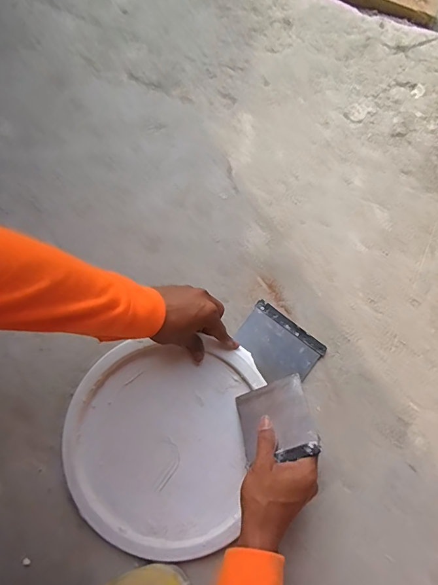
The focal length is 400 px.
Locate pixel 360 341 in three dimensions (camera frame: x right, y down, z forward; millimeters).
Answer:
(212, 73, 591)

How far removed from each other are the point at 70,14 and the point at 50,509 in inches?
31.36

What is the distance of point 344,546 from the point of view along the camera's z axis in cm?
54.8

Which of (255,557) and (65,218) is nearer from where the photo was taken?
(255,557)

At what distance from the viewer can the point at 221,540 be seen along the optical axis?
0.53 m

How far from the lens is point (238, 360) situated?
56.5 cm

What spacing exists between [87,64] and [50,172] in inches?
8.12

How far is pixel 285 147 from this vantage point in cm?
64.7

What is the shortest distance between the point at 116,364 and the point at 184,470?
0.18 metres

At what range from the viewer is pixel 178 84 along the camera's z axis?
0.67m

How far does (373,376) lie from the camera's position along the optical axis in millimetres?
586

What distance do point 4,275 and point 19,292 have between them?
2.1 cm

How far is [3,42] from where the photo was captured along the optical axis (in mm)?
670

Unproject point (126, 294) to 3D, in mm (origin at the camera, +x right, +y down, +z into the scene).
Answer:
(-101, 2, 431)

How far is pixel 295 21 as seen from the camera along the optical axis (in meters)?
0.69

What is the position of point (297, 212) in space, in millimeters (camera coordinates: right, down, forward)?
(125, -126, 629)

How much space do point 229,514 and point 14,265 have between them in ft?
1.42

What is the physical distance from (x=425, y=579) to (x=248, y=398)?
1.116 feet

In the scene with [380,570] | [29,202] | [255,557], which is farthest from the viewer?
[29,202]

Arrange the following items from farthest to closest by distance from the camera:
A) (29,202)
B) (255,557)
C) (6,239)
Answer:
1. (29,202)
2. (255,557)
3. (6,239)

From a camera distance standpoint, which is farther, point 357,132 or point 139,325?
point 357,132

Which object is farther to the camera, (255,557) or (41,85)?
(41,85)

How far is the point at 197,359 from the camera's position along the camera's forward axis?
22.18 inches
